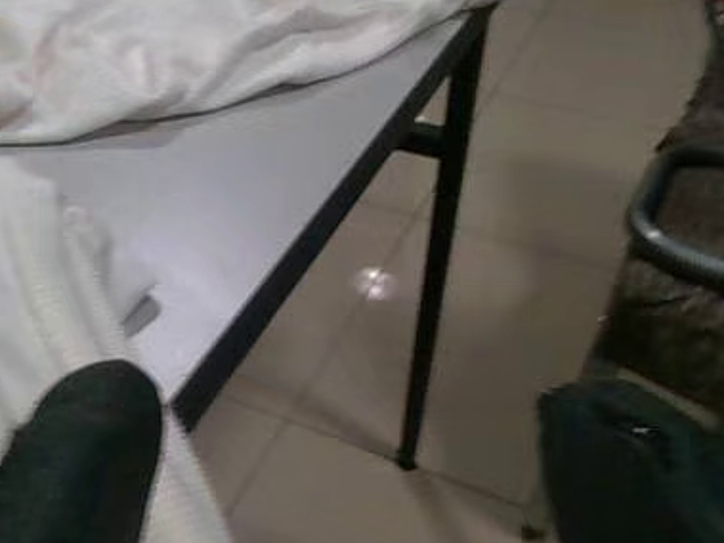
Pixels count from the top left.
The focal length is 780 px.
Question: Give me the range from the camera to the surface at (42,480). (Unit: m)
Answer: about 0.068 meters

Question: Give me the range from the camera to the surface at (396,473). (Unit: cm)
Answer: about 99.4 centimeters

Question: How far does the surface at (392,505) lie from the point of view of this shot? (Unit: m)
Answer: about 0.955 meters

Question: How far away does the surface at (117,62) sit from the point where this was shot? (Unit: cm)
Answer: about 27.2 centimeters

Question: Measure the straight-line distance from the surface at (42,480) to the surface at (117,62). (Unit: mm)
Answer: about 231 millimeters

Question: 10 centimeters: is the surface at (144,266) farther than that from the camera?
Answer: yep

